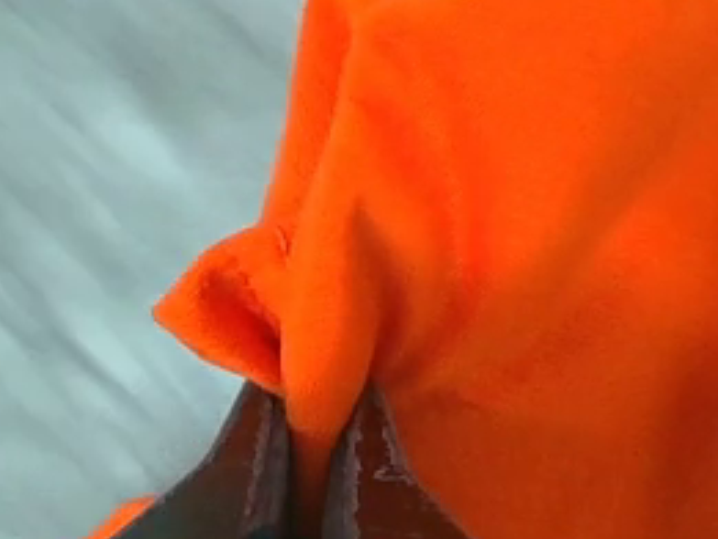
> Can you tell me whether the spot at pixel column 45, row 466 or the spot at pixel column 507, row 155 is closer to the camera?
the spot at pixel column 507, row 155
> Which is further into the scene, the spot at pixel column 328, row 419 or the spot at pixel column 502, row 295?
the spot at pixel column 502, row 295
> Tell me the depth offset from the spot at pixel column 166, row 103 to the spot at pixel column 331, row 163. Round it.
-2 in
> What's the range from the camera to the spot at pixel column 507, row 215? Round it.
6 in
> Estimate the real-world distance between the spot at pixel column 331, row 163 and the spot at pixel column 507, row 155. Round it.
1 in
